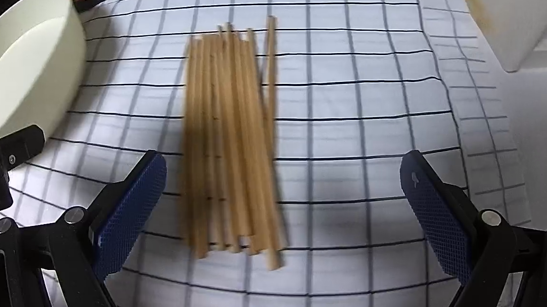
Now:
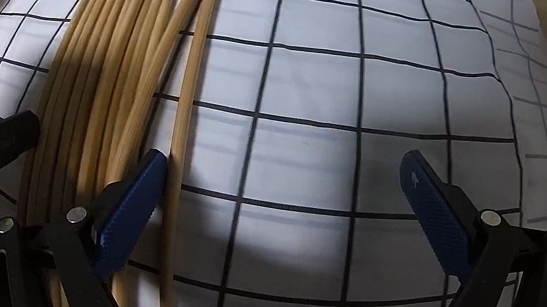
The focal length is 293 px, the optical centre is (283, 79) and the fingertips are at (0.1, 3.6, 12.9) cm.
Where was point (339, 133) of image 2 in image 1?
[352, 122]
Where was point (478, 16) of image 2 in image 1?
[427, 40]
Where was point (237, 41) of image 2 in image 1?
[292, 85]
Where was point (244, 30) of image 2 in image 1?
[293, 78]
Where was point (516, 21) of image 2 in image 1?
[458, 35]
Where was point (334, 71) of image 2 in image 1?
[345, 92]
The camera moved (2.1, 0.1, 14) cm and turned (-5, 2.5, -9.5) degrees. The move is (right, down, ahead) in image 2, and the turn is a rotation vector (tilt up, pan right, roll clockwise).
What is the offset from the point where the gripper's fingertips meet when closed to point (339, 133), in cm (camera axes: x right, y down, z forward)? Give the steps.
Same point in image 1: (352, 122)
Lens distortion: small
Corrected for the turn = (352, 122) rotated by (5, -2.5, 9.5) degrees = (332, 106)
Shift in y = 106 − 133 = -27 px
Pixels from centre = 106 − 79 = 27 px
Depth = (focal length × move down − pixels from centre × move ahead) ÷ shift = (293 × 0.1 − 27 × 14) ÷ (-27) = (29.3 − 378) ÷ (-27) = -348.7 ÷ (-27) = 12.9 cm
Right of the camera = (x − centre x) × depth ÷ focal length = (339 − 283) × 12.9 ÷ 293 = 2.5 cm
Down from the camera = (y − centre y) × depth ÷ focal length = (133 − 79) × 12.9 ÷ 293 = 2.4 cm
From the fingertips = (right, down, depth) − fingertips = (2.5, 2.4, 12.9) − (0.1, 3.6, 12.9) = (2.4, -1.2, 0.0) cm
Between the fingers? maybe
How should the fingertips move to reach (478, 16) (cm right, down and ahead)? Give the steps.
Same point in image 1: (427, 40)
Lens distortion: too large to triangulate
Depth by eye ≈ 17.6 cm
Right of the camera ≈ 14.2 cm
Down from the camera ≈ -4.6 cm
From the fingertips = (right, down, depth) − fingertips = (14.2, -4.6, 17.6) − (0.1, 3.6, 12.9) = (14.1, -8.2, 4.7) cm
Between the fingers? no
